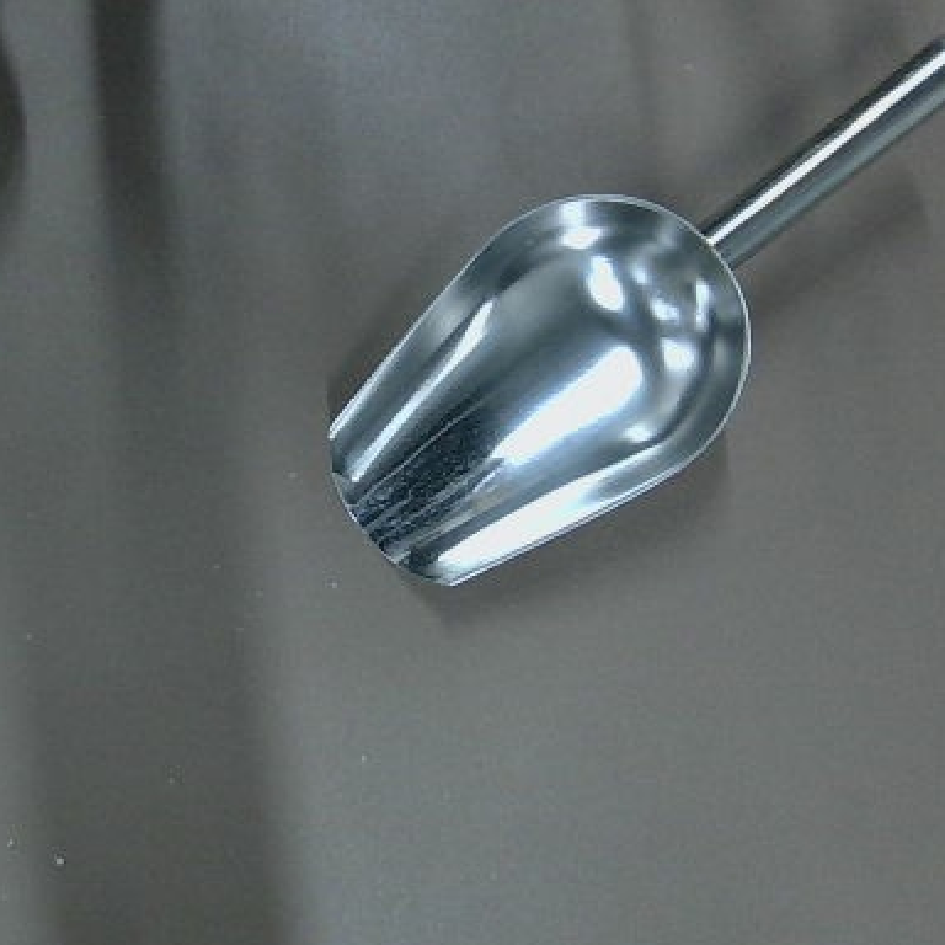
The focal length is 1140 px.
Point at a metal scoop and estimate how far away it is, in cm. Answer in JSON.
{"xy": [574, 367], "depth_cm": 38.1}
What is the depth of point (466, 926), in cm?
40.5
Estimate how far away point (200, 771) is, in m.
0.41
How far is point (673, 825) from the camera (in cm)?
40.0
